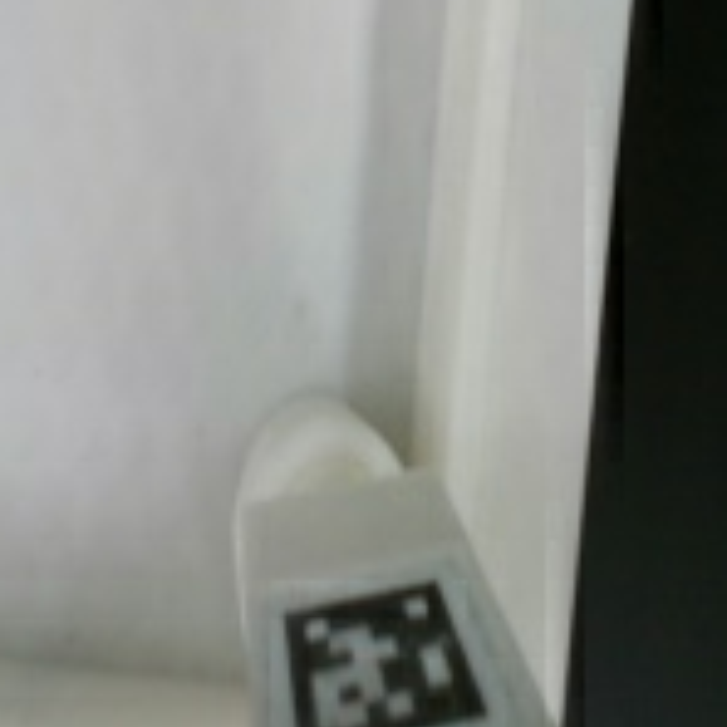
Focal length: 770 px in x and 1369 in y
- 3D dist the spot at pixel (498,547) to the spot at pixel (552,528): 1.1 centimeters
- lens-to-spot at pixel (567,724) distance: 17.7 centimeters
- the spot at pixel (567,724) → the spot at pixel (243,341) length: 8.9 centimeters
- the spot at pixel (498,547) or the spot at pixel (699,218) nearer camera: The spot at pixel (498,547)
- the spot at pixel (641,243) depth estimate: 17.5 centimeters
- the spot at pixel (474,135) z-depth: 13.7 centimeters
